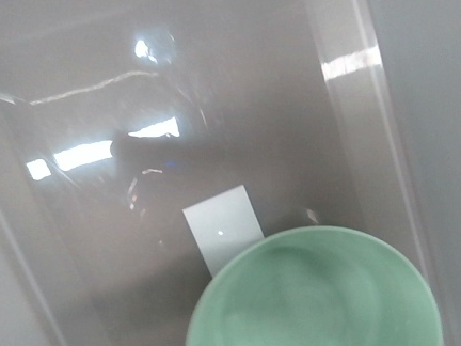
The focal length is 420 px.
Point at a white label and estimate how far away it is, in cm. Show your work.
Position in the image: (223, 227)
Edges: (196, 244), (256, 217)
Apparent span = sqrt((256 - 196)^2 + (244 - 217)^2) = 66 px
True span: about 3.6 cm
Distance from the camera = focal length * true span / apparent span = 420 * 3.6 / 66 = 22.9 cm
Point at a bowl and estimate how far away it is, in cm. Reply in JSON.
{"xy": [329, 323], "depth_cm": 24.2}
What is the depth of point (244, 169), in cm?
22.1
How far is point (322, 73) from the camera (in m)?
0.22
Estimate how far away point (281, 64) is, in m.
0.21
